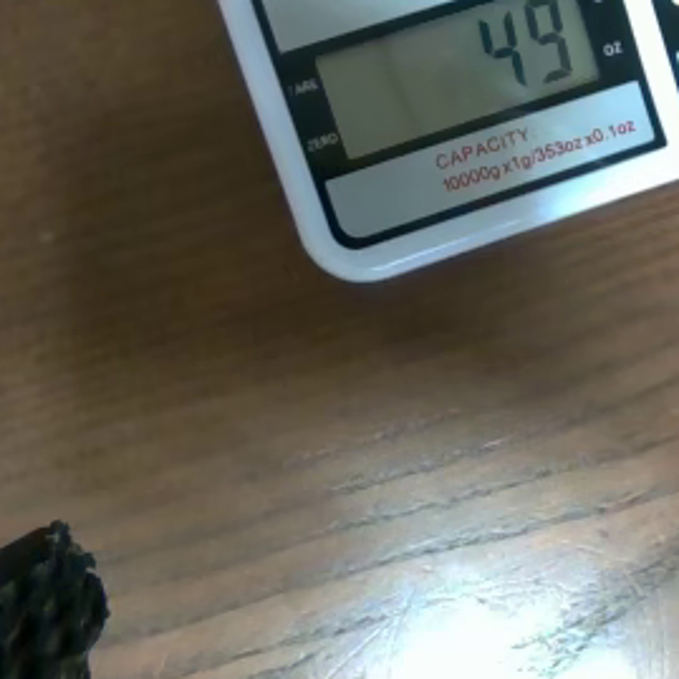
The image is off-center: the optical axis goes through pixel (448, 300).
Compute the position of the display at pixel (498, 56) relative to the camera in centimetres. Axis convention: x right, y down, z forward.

(0.9, -4.5, 15.4)

